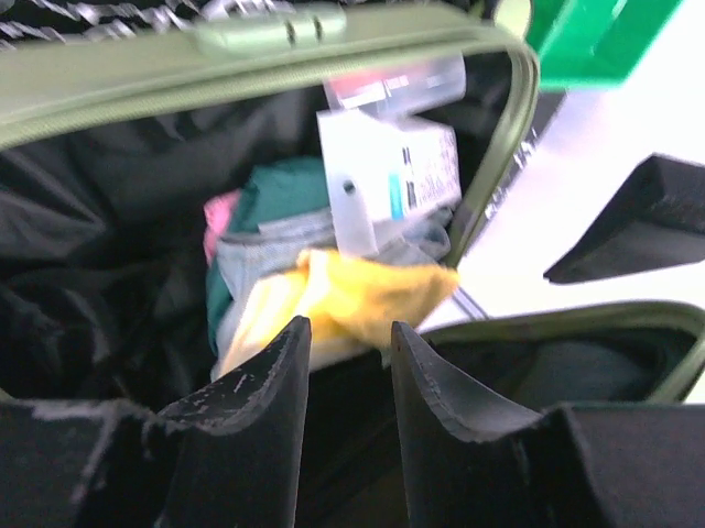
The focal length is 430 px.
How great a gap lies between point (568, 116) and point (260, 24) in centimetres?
59.8

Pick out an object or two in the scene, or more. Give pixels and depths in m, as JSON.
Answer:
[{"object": "soft yellow folded cloth", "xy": [353, 288], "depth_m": 0.348}]

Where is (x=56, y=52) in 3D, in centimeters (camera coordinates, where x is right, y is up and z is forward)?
(-11.1, 8.0, 15.7)

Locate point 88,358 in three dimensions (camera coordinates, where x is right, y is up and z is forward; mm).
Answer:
(-218, -73, 347)

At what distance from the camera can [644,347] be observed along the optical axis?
0.290 meters

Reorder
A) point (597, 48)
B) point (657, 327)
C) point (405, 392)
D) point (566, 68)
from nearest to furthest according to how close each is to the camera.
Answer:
point (405, 392) < point (657, 327) < point (566, 68) < point (597, 48)

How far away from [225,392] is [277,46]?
0.434 feet

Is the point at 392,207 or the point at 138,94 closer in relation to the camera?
the point at 138,94

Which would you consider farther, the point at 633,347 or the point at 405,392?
the point at 633,347

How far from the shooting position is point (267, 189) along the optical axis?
30.7cm

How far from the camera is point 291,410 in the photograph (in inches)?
3.85

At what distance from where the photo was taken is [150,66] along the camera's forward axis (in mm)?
149

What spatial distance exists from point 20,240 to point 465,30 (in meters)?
0.278

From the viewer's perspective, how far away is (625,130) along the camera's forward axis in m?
0.576

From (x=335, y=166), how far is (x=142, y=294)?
0.193 meters

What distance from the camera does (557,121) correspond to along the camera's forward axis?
641 mm

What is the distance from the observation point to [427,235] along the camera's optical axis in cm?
43.0

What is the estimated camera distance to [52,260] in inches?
10.47
